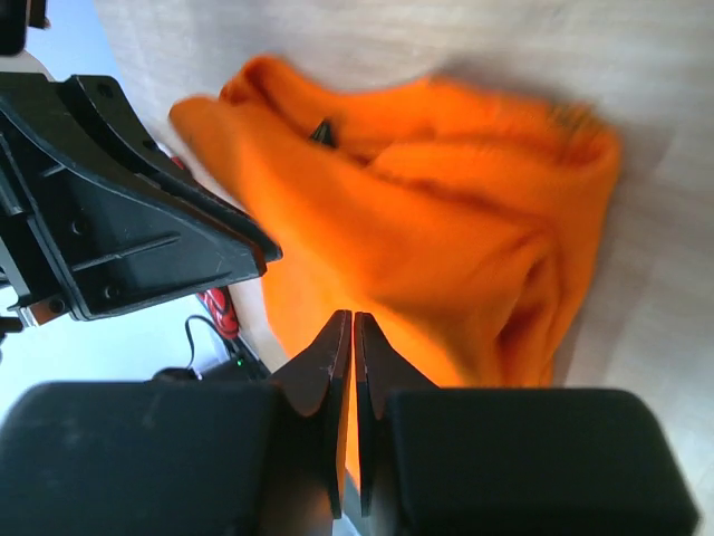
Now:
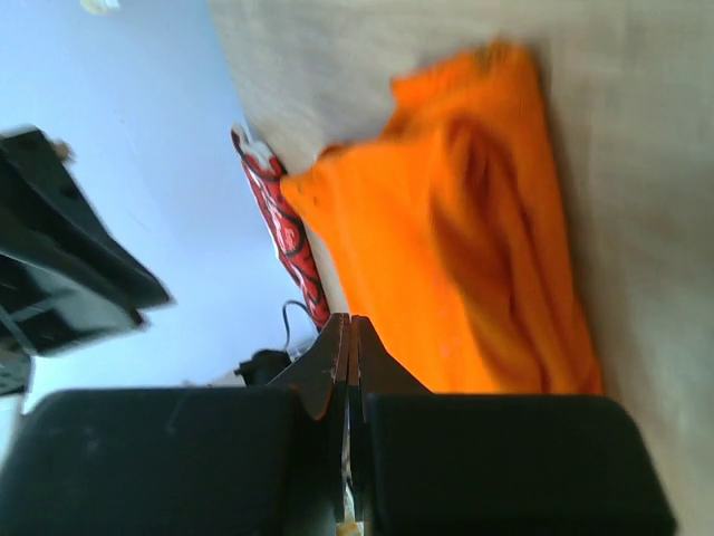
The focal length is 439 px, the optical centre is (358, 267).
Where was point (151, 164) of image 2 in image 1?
hidden
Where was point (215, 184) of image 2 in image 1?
hidden
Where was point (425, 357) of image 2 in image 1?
hidden
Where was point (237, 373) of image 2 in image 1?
hidden
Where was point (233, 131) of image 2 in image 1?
hidden
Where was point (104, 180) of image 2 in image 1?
out of view
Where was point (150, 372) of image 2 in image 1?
hidden
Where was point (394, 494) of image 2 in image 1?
on the gripper
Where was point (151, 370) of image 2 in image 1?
hidden
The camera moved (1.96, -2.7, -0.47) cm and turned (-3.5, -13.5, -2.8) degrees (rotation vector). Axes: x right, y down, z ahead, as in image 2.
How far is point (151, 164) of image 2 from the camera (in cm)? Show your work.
Match in image 1: hidden, so can't triangulate
Depth ≈ 69.3 cm
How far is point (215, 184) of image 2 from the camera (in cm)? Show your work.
Match in image 1: hidden, so can't triangulate
Depth ≈ 74.9 cm
